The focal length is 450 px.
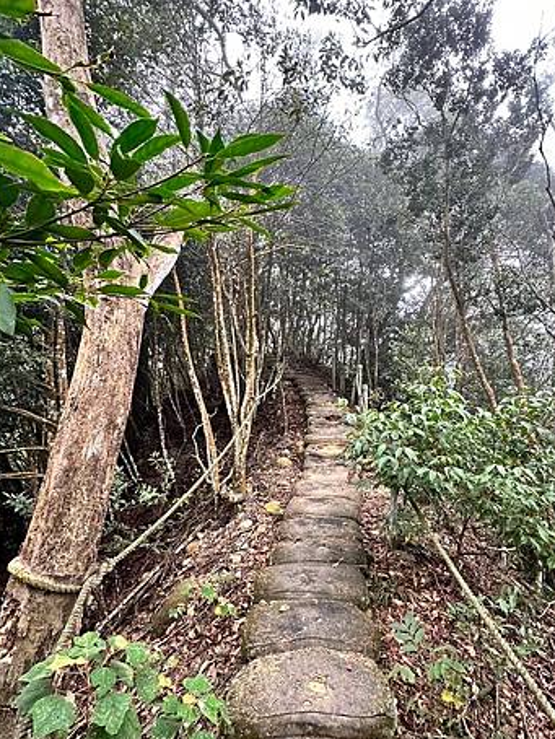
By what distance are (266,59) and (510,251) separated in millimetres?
5796

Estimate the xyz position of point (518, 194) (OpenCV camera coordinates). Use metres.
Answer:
(4.16, -3.00, 7.65)

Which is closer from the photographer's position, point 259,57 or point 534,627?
point 534,627

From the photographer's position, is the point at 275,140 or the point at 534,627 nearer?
the point at 275,140

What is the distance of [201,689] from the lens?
1.09 metres

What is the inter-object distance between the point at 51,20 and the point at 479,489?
9.41ft

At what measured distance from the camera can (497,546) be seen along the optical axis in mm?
2299

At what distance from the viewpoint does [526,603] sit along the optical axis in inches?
75.1

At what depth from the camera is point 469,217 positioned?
5054 mm

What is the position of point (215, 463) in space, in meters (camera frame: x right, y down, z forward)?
(-0.37, 0.57, 2.70)

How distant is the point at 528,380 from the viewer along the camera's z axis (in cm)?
574

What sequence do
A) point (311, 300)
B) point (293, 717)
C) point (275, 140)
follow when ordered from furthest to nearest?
point (311, 300)
point (293, 717)
point (275, 140)

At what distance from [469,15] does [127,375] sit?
5.22 metres

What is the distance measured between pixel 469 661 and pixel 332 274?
533cm

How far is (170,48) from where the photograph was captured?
3423 millimetres

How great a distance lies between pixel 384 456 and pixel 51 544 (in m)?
1.36

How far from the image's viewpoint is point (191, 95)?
353 cm

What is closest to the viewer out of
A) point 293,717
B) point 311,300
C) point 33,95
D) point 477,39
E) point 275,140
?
point 275,140

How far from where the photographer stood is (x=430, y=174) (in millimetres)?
5100

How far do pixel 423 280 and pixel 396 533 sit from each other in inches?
290

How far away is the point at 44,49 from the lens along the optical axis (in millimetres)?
2130

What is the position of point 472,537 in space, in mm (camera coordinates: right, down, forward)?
(1104, 951, 2461)

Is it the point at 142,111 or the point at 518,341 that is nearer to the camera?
the point at 142,111
